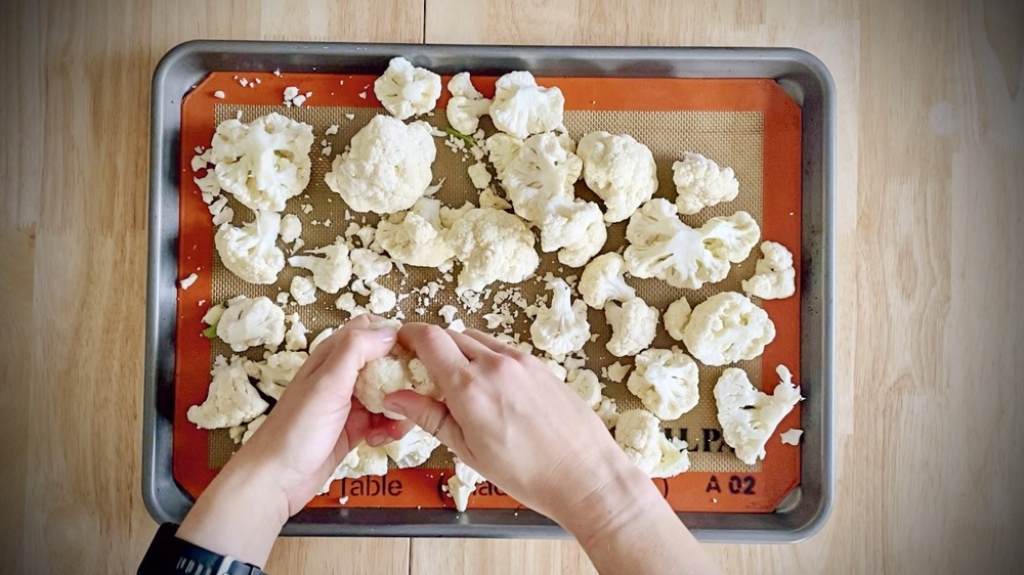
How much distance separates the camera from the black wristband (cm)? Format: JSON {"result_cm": 51.8}
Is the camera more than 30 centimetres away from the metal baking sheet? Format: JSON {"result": true}
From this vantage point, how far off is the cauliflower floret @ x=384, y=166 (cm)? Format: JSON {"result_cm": 62.3}
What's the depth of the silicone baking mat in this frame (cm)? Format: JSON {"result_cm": 66.2}
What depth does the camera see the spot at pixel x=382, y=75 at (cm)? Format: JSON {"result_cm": 65.6}
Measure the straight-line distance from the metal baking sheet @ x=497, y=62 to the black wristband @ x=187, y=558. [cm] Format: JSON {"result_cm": 36.5}
